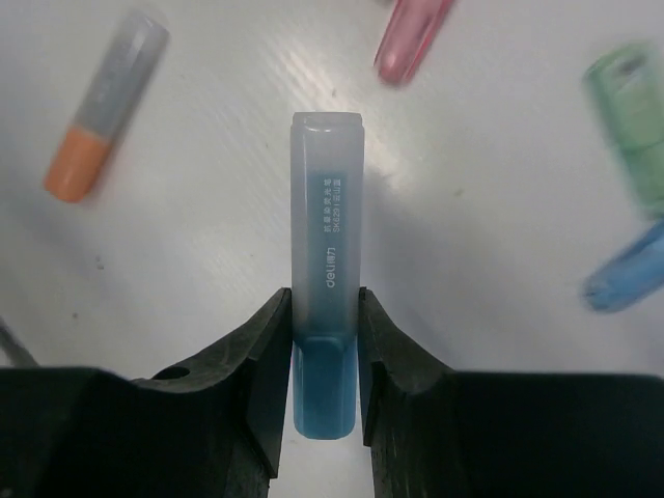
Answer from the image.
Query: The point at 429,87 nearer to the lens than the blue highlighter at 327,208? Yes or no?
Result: no
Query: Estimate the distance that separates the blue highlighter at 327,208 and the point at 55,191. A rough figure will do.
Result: 19 cm
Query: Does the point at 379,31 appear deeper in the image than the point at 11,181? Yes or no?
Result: no
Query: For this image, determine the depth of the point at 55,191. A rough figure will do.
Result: 23 cm
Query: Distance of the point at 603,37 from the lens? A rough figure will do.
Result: 20 cm
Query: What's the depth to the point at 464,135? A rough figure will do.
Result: 21 cm
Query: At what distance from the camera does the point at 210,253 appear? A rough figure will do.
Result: 24 cm
